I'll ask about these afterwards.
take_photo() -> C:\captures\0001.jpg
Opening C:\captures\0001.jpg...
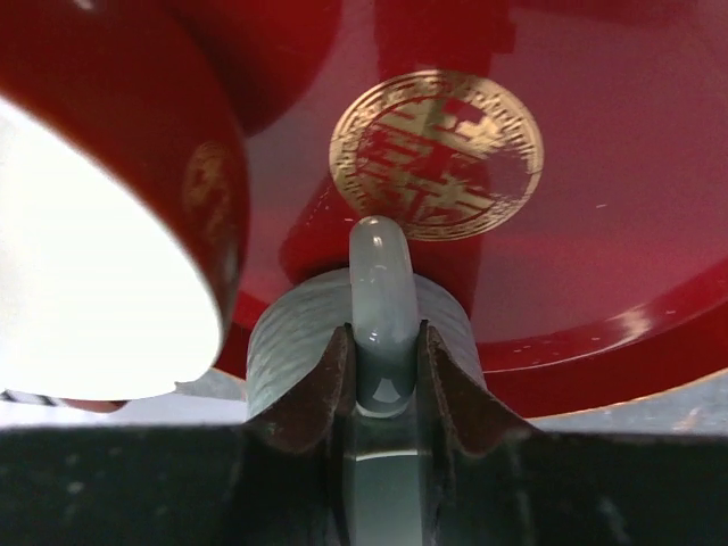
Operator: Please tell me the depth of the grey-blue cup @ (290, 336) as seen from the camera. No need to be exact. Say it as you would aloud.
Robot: Eighteen centimetres.
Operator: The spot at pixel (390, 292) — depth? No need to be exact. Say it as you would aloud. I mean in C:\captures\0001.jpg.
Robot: Thirteen centimetres.
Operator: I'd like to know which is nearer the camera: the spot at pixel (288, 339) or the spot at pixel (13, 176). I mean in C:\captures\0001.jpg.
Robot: The spot at pixel (13, 176).
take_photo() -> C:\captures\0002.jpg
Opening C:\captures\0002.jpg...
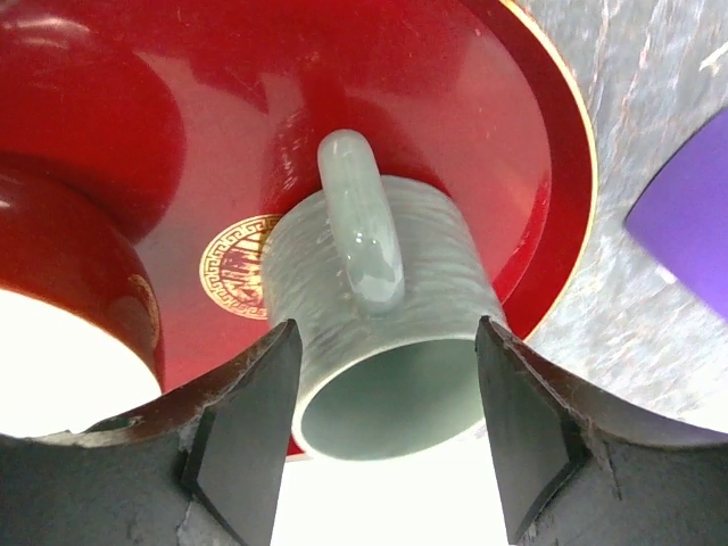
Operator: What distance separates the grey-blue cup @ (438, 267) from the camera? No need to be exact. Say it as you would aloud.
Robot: Eighteen centimetres.
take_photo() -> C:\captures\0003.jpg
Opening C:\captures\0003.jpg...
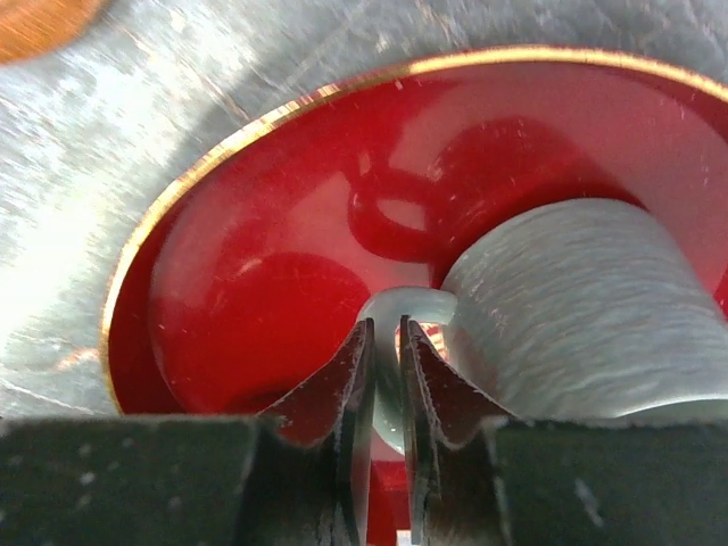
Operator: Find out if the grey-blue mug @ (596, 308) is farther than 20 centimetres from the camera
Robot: No.
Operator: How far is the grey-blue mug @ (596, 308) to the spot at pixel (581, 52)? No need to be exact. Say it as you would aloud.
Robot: Seven centimetres.
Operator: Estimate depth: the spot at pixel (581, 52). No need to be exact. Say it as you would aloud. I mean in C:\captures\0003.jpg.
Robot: Twelve centimetres.
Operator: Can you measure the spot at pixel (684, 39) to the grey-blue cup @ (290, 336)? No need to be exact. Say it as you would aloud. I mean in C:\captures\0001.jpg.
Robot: Fifteen centimetres.
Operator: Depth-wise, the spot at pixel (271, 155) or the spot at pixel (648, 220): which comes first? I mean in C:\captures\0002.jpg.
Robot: The spot at pixel (271, 155).
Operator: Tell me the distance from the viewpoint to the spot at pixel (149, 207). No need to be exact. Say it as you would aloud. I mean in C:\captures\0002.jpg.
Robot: Twenty-one centimetres.
